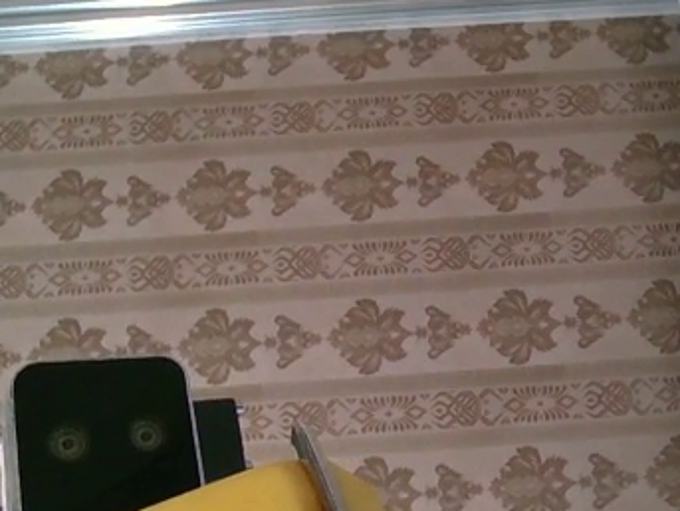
Estimate the distance from the camera to pixel 28,171. Answer in centimetres. No need to be exact. Don't use digits.
Seventy-eight centimetres
Find the depth of pixel 129,456. Answer in centimetres. No need to be exact. Don't use digits.
Nineteen centimetres
what's the real distance pixel 28,171 to pixel 155,102
Answer in centimetres. No need to be exact. Don't use digits.
Fourteen centimetres
Could you figure out which of pixel 78,2 and pixel 591,325 is farther away?
Pixel 78,2
